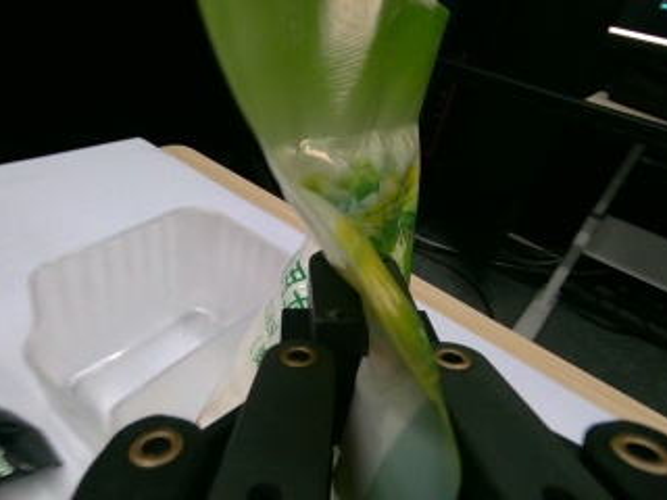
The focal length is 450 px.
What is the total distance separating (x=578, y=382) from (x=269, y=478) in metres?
0.43

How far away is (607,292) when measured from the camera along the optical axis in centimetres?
179.5

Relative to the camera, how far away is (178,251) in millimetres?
318

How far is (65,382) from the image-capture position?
0.28 m

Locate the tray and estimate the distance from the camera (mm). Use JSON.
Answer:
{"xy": [144, 313], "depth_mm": 318}

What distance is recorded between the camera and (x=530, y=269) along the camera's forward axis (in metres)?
1.78

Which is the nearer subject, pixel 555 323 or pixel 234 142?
pixel 234 142

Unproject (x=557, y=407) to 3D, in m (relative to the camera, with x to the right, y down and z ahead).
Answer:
(0.170, 0.120, 0.355)

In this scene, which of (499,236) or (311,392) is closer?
(311,392)

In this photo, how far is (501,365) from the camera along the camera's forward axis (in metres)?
0.38

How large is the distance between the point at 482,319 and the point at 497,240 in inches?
41.67

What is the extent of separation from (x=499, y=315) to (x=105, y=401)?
1.49 m

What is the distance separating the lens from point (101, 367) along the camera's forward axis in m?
0.30

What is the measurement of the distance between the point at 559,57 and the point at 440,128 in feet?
1.93

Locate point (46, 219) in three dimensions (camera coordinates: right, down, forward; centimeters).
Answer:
(-27.6, -2.9, 41.7)

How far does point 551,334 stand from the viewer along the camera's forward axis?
1.54 m

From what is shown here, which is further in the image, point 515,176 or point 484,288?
point 484,288

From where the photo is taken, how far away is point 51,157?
51.5cm
